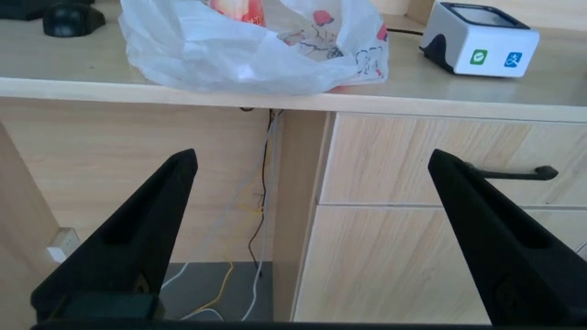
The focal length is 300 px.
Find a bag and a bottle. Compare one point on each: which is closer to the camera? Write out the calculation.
Bag: pixel (318, 50), depth ~ 40.4 cm
Bottle: pixel (249, 15), depth ~ 29.1 cm
Compare the depths: 29.1 < 40.4
Closer to the camera: bottle
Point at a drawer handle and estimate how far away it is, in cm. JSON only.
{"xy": [545, 173], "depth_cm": 37.0}
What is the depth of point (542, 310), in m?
0.070
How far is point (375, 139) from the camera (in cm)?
33.2
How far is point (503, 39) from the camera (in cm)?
35.0
